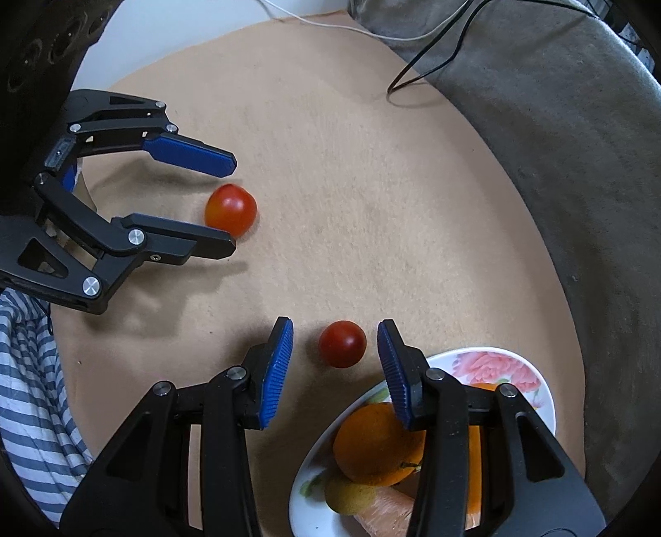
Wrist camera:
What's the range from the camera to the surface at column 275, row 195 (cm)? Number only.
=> 16.0
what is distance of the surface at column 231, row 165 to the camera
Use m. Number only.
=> 0.139
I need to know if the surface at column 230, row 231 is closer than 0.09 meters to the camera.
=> no
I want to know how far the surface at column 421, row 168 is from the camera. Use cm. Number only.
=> 17.6
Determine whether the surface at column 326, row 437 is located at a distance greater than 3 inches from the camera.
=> yes
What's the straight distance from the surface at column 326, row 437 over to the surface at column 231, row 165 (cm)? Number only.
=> 15.7
